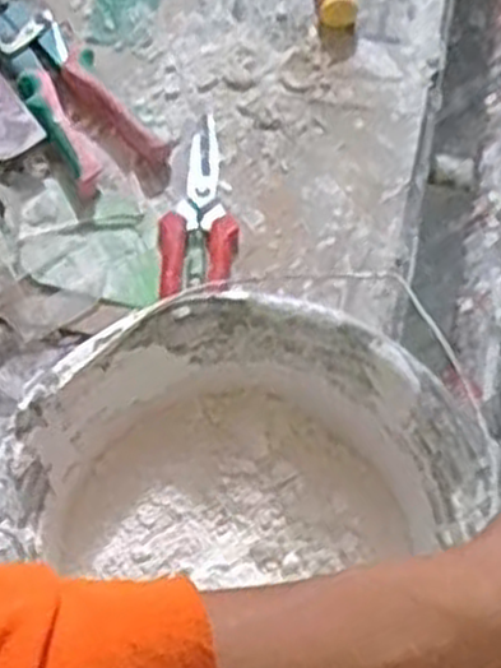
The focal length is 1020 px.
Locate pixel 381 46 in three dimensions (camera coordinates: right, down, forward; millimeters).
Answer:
(93, -205, 779)

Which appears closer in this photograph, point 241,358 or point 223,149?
point 241,358

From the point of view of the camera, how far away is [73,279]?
0.693m

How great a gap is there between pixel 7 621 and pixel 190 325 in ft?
0.860

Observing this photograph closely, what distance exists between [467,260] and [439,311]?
0.146 ft

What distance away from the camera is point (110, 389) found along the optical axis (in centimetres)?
53.4

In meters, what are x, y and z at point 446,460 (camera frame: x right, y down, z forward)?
(0.096, 0.063, 0.511)

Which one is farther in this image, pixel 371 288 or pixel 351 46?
pixel 351 46

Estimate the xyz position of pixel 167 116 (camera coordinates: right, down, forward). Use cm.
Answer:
(-6.0, -15.4, 74.9)

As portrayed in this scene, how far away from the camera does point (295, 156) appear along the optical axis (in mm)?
743

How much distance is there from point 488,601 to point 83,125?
50.7 cm

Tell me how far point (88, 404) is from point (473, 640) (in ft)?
0.854

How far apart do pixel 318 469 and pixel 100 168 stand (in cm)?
29.0

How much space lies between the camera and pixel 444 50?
784mm

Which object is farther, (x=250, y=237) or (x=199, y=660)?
(x=250, y=237)

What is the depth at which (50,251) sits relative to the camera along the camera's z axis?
0.696 meters

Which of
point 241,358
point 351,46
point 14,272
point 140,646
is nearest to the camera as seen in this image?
point 140,646

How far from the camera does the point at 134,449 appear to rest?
0.564 metres

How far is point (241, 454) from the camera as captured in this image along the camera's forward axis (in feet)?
1.794

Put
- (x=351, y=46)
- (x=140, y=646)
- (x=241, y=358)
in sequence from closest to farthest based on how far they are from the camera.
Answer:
(x=140, y=646)
(x=241, y=358)
(x=351, y=46)

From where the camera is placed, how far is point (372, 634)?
32.1cm

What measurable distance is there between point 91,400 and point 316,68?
0.356 meters

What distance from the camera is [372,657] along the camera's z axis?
32.0 centimetres
